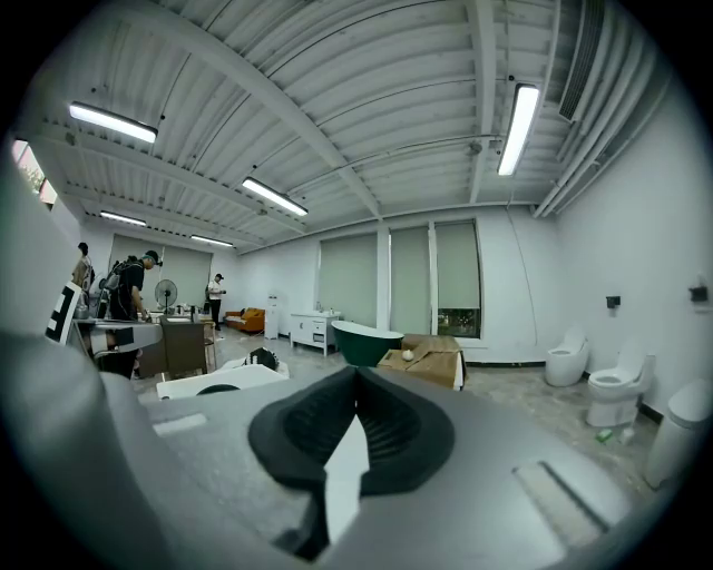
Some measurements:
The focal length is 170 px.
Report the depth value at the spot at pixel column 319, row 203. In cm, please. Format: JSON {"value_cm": 299.2}
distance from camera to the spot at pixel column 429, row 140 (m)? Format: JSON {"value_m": 1.525}
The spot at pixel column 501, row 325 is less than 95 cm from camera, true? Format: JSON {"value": false}
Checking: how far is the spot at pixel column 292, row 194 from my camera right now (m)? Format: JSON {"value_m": 2.663}
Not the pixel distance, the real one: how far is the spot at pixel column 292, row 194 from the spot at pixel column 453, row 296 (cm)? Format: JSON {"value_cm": 337.9}
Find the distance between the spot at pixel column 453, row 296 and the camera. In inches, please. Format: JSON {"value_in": 107.3}
